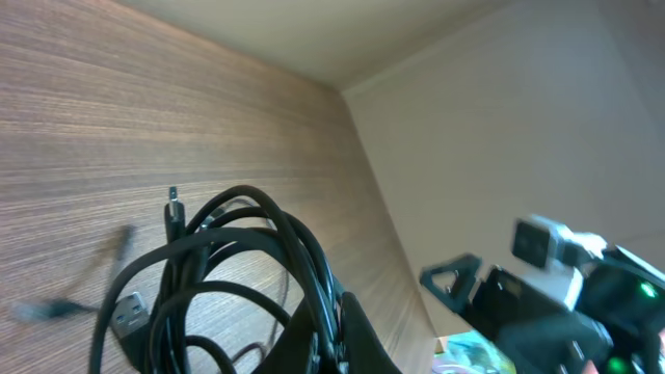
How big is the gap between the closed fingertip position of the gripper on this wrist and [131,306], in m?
0.25

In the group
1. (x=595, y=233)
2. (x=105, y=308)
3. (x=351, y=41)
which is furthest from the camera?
(x=595, y=233)

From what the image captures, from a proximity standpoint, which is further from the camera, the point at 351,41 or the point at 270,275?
the point at 351,41

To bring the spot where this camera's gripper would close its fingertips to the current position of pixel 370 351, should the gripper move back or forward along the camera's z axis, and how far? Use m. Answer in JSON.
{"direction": "back", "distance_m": 0.035}

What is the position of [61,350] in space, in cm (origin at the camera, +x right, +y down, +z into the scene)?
(-19.2, 11.5, 23.6)

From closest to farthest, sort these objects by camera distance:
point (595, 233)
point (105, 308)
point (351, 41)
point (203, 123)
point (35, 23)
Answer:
point (105, 308) < point (35, 23) < point (203, 123) < point (351, 41) < point (595, 233)

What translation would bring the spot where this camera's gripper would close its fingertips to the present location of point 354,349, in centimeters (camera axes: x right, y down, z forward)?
(0.5, -0.4, -3.4)

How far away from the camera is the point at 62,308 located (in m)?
0.24

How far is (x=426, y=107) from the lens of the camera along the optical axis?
0.93m

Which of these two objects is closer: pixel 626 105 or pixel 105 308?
pixel 105 308

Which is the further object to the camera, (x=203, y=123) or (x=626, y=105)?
(x=626, y=105)

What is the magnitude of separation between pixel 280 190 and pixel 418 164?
52.9cm

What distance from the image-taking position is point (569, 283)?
0.950 ft

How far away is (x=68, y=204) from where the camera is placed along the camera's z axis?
27.2cm

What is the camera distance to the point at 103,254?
0.28 m

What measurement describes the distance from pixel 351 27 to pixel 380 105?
33.2 centimetres

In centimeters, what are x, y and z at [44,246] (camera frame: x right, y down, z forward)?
(-21.5, 4.4, 24.8)

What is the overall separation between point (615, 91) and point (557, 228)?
0.70 m

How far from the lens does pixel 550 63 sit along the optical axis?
0.81 meters

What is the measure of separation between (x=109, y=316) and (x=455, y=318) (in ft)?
3.03

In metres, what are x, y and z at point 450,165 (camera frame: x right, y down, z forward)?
(0.321, -0.062, 0.922)

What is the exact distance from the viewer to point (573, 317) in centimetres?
25.6

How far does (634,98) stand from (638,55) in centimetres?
9.4

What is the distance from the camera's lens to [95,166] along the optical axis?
0.30m

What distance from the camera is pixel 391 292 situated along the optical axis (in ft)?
2.63

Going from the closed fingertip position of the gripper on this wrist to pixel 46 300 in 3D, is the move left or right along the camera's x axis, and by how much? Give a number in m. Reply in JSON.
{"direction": "left", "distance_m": 0.204}

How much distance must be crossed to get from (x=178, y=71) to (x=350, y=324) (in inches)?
17.97
